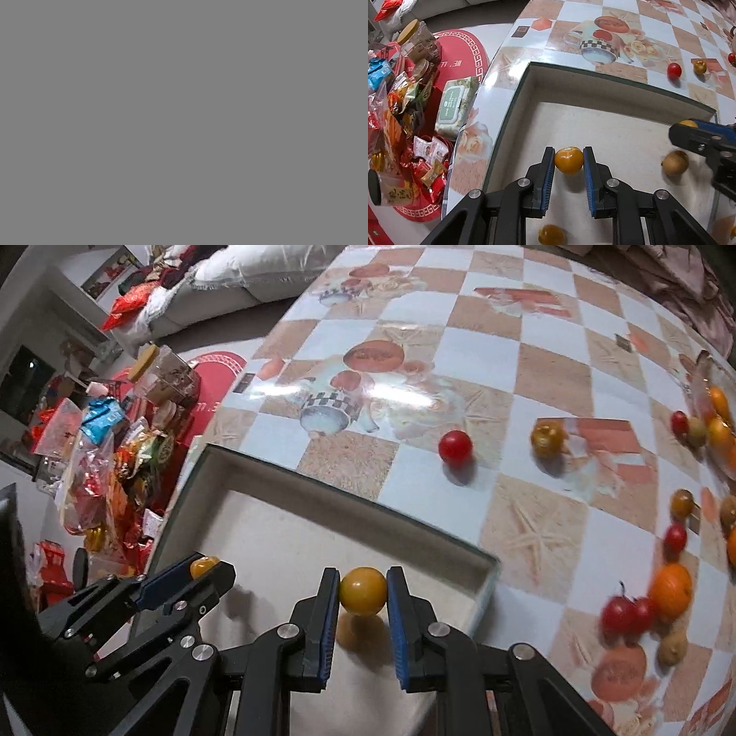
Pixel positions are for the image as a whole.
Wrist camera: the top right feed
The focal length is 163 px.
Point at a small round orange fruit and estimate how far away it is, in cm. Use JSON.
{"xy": [568, 161], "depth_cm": 11.0}
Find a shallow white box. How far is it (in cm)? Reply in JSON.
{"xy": [621, 99], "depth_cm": 16.0}
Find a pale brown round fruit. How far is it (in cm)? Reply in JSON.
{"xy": [675, 163], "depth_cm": 11.8}
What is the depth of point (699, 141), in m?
0.085
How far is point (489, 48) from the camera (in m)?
0.910
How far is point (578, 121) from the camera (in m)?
0.157
